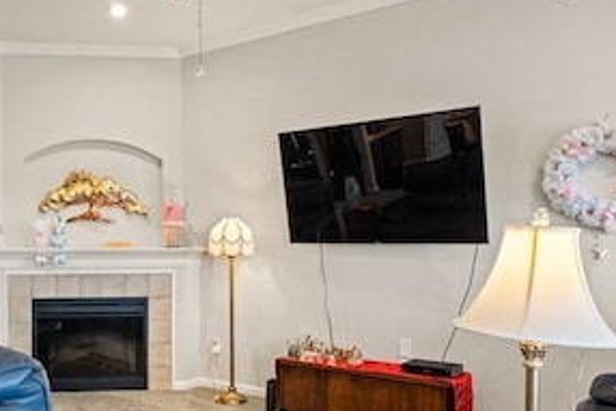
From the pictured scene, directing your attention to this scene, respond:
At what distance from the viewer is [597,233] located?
155 inches

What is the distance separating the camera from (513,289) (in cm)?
151

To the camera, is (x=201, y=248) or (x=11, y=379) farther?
(x=201, y=248)

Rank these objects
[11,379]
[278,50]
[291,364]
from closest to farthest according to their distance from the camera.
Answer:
[11,379] < [291,364] < [278,50]

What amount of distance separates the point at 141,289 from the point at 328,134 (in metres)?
2.07

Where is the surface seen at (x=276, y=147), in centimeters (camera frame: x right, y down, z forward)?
(-28, -45, 513)

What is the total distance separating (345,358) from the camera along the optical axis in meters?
4.38

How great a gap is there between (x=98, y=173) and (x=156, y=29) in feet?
4.44

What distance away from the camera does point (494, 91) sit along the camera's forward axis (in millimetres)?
4314

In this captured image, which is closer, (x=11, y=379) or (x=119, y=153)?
(x=11, y=379)

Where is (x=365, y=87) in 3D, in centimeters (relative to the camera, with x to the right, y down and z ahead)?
(37, -83, 476)

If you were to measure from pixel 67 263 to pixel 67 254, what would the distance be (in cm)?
8

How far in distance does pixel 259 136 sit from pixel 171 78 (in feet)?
3.55

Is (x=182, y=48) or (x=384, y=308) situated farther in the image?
(x=182, y=48)

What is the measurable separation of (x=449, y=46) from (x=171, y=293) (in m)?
2.86

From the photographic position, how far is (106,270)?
17.0 feet

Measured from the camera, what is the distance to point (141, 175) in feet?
18.4

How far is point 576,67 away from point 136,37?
3.28 metres

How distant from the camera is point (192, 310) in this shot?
5.38 m

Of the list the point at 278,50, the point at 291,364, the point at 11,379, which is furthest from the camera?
the point at 278,50

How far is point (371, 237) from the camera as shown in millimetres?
4532

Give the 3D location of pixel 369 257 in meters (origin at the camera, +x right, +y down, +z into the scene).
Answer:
(0.41, 0.39, 4.68)

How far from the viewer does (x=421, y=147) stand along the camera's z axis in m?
4.30
